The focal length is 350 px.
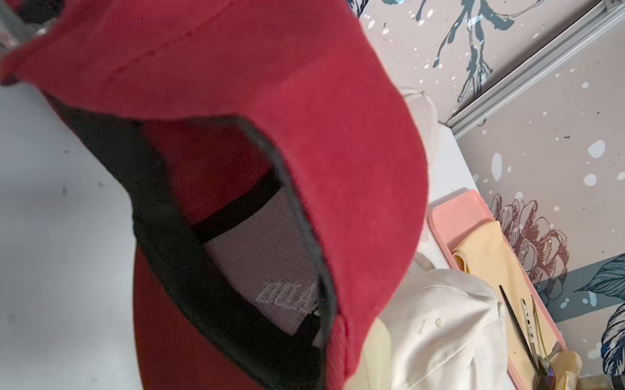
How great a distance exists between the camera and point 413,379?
348 millimetres

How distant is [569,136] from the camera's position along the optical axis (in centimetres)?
75.5

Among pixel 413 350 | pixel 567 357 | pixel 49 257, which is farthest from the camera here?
pixel 567 357

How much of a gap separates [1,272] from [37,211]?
0.151ft

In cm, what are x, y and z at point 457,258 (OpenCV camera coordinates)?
(25.0, 10.3, 58.2)

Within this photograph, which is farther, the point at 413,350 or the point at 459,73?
the point at 459,73

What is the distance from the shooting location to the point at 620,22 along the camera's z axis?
70.6 cm

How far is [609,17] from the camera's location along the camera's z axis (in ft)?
2.311

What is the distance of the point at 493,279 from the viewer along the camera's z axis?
0.639 m

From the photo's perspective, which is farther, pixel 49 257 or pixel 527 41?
pixel 527 41

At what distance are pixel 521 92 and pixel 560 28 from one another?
0.139m

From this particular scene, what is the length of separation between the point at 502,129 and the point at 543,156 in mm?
121

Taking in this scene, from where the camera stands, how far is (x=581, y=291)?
70.8 cm

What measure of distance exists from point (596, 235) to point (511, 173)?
8.59 inches

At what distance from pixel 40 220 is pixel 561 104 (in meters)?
0.939

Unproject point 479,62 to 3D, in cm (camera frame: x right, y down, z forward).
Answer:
(39.1, -28.7, 81.3)

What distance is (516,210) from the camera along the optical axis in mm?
824

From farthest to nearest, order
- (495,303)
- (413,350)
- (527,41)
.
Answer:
(527,41)
(495,303)
(413,350)

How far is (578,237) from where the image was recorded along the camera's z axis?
72.2 cm

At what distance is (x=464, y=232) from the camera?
664 mm

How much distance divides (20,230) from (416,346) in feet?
1.146

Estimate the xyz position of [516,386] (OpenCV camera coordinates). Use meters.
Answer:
(0.333, 0.293, 0.533)

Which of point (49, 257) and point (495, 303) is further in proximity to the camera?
point (495, 303)
